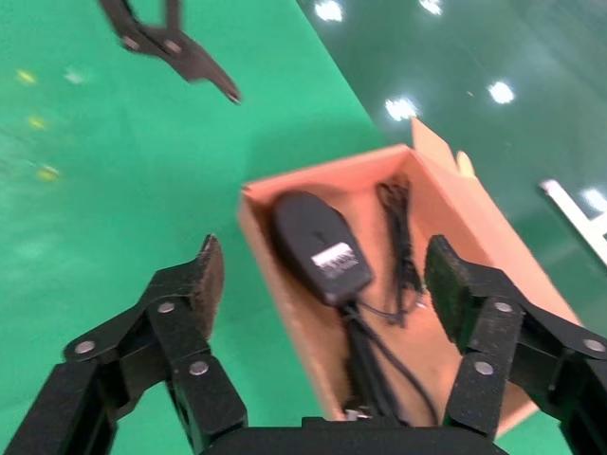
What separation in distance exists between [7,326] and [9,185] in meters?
0.12

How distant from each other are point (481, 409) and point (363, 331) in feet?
0.88

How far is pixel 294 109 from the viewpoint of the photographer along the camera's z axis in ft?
1.57

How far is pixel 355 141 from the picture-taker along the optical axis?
18.82 inches

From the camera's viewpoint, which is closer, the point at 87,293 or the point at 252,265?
the point at 87,293

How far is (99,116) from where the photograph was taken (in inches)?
15.77

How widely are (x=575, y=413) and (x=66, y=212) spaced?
14.33 inches

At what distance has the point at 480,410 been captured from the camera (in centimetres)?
7.6

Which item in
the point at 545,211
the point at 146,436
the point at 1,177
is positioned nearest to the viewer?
the point at 146,436

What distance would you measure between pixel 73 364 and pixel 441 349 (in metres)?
0.34

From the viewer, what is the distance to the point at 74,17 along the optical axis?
0.46 meters

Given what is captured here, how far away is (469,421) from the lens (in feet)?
0.24

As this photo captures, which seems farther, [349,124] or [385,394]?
[349,124]

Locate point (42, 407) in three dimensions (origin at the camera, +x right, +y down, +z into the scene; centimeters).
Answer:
(-5.0, 3.4, 7.7)

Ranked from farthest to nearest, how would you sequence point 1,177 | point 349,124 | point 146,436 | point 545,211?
point 545,211, point 349,124, point 1,177, point 146,436

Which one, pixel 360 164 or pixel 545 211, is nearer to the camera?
pixel 360 164

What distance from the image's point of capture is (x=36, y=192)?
0.34 meters

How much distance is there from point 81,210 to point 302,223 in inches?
7.39

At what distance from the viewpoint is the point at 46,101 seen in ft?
1.29

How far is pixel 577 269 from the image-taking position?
0.66 meters

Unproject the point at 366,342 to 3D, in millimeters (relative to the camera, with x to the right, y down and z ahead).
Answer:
(50, 93, 332)

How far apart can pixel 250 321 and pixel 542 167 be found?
682 millimetres

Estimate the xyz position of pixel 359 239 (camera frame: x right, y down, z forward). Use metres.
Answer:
(0.054, 0.011, 0.402)
